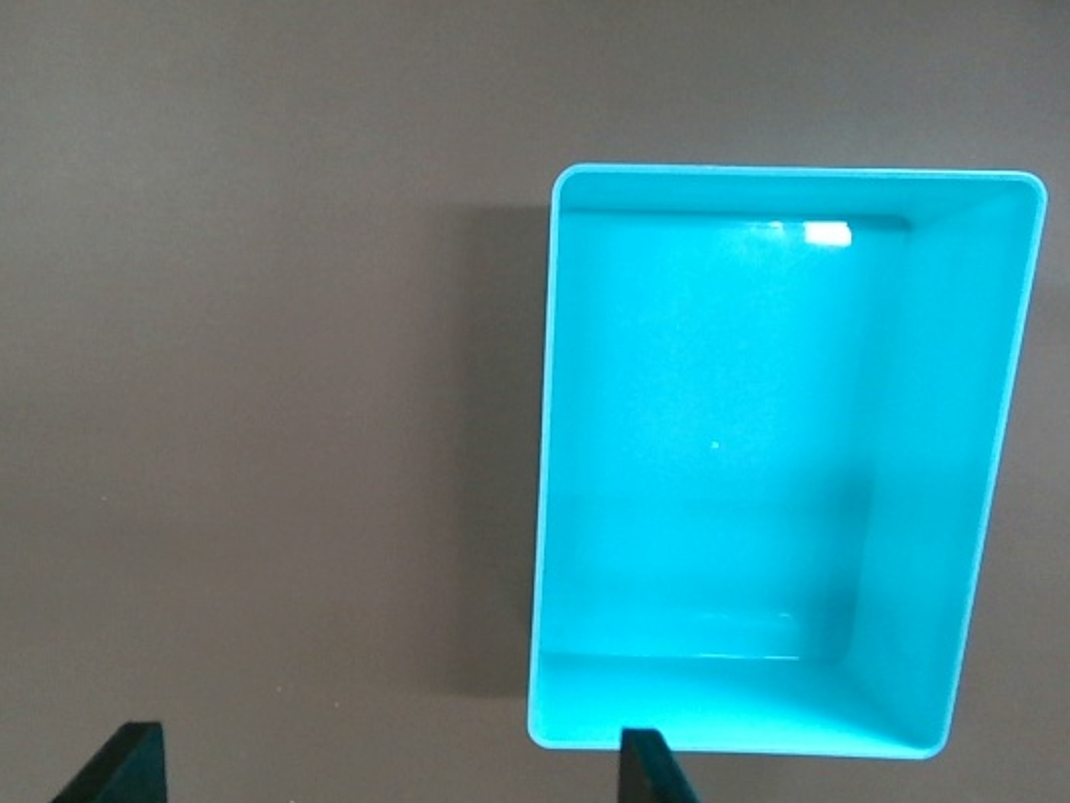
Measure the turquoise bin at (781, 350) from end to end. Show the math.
Physical size ≈ 31.8 cm
Opposite edges: (772, 751), (800, 170)
Size in pixels = √((800 − 772)² + (751 − 170)²) = 582 px
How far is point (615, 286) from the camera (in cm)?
48.3
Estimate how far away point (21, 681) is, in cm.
56.1
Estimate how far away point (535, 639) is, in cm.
43.8
